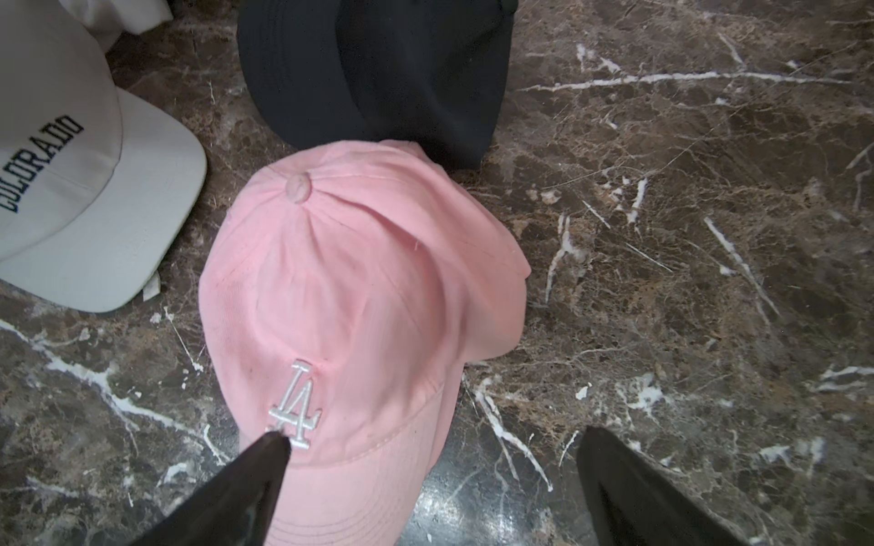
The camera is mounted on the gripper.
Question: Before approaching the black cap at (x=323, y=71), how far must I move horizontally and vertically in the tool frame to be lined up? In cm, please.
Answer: It's 9.4 cm to the left and 11.3 cm up.

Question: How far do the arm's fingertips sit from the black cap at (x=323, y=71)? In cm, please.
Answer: Close to 27.1 cm.

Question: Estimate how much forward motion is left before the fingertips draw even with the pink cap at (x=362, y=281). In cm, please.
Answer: Around 7.7 cm forward.

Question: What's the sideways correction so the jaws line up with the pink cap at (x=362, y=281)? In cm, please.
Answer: Should be 3.9 cm to the left.

